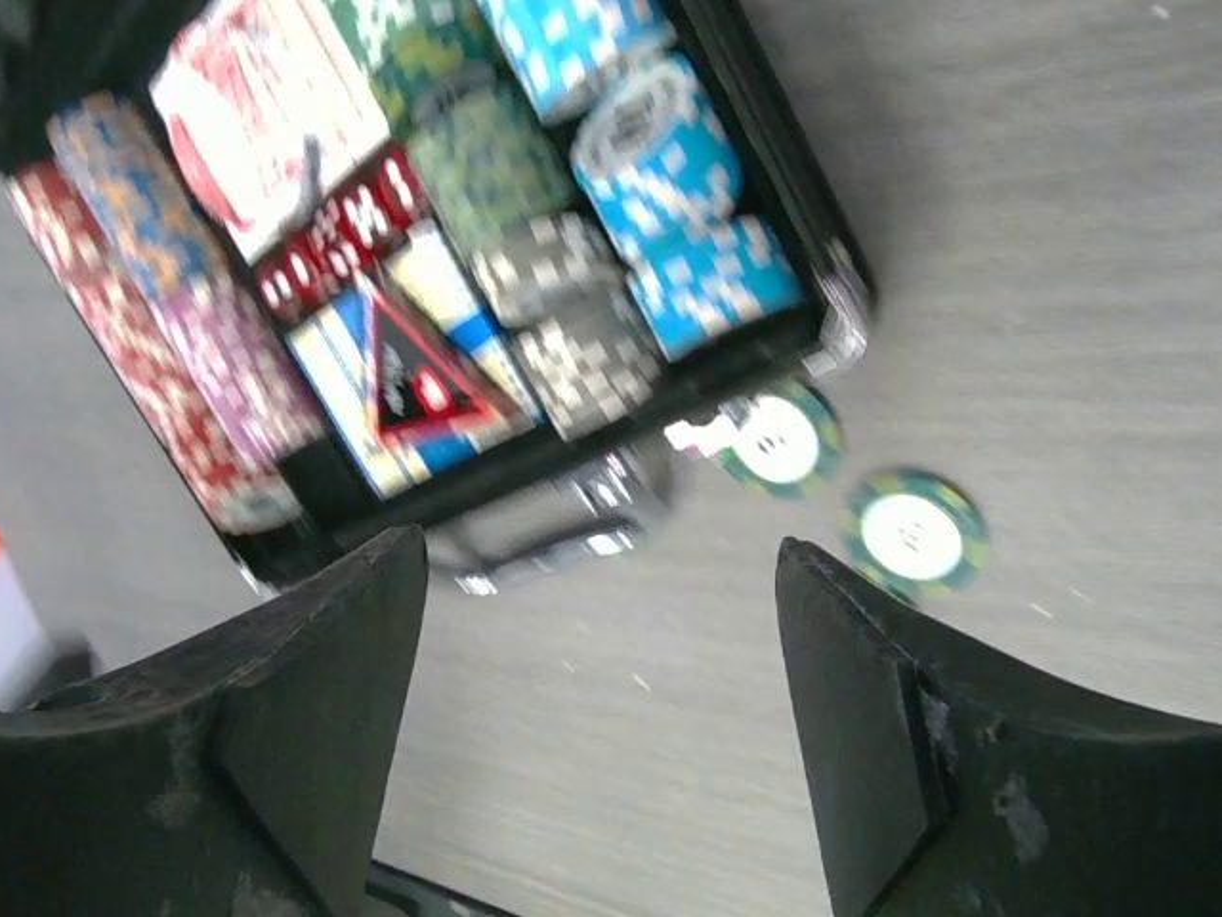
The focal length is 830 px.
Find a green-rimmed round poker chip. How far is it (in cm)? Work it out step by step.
Position in the image: (913, 524)
Edge pixels: (862, 482), (966, 586)
Size in pixels = sqrt((966 - 862)^2 + (586 - 482)^2) = 147 px
True size ≈ 4.3 cm
Distance = focal length * true size / size in pixels = 830 * 4.3 / 147 = 24.3 cm
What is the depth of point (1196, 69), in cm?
17.5
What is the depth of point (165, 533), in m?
0.45
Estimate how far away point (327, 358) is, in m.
0.29
